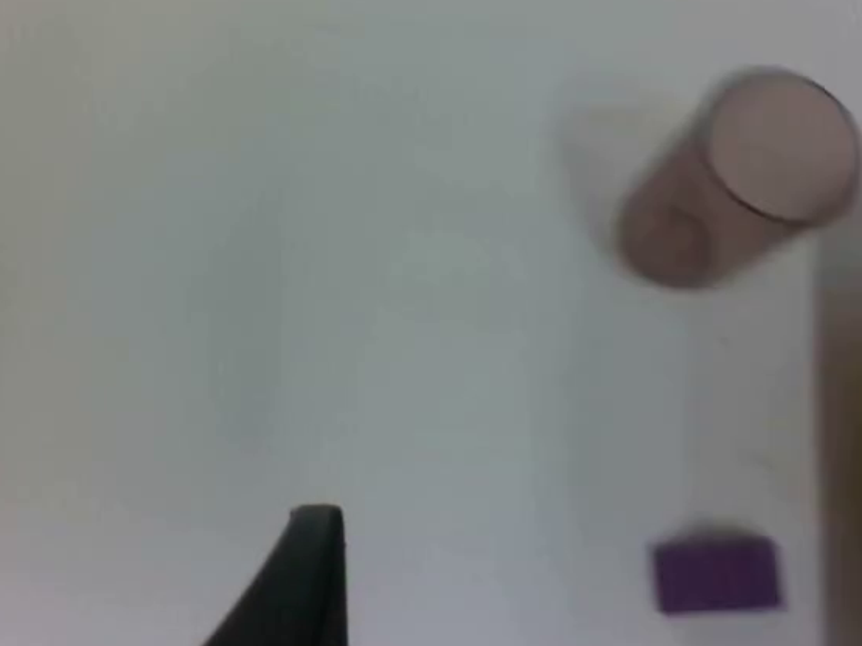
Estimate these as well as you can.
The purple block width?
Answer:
Around 30 mm.
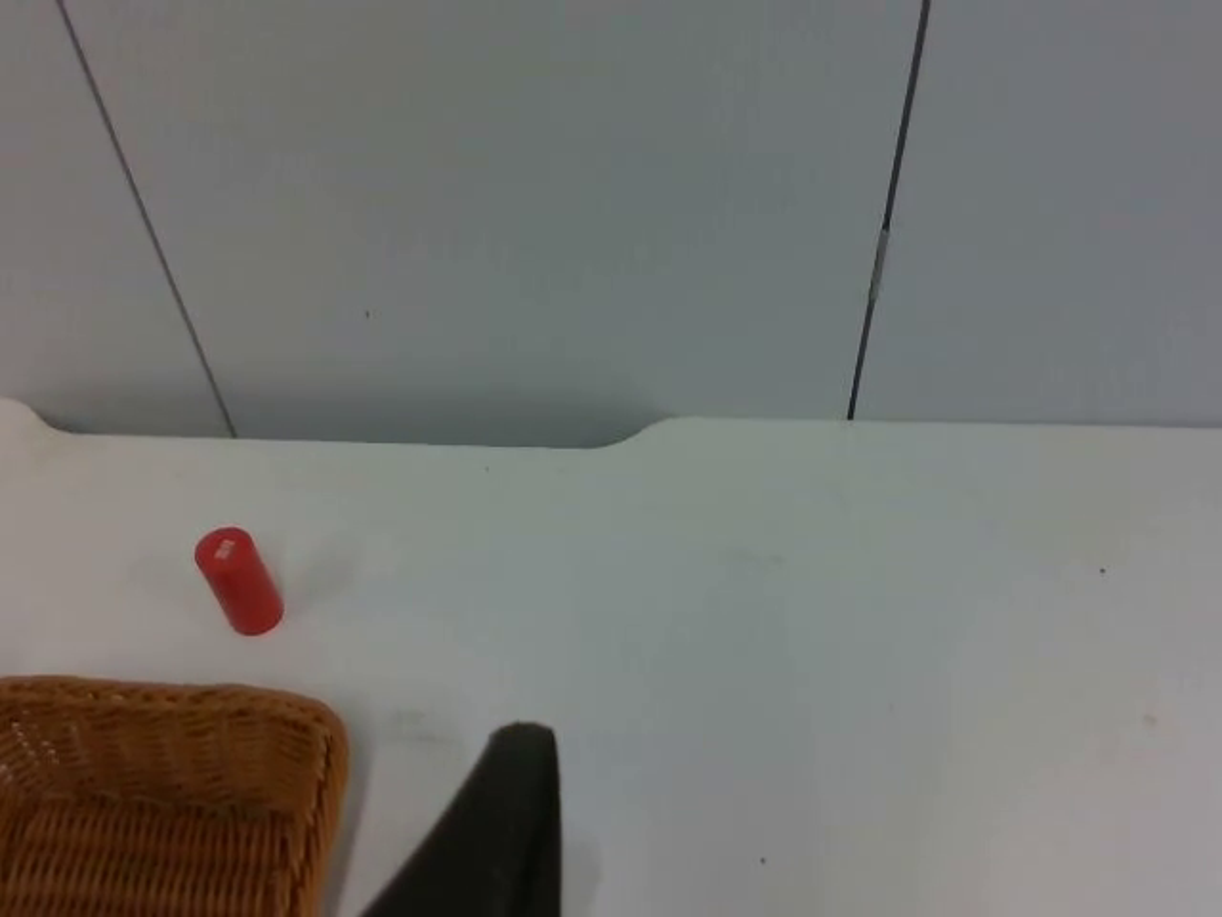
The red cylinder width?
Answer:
Around 26 mm.
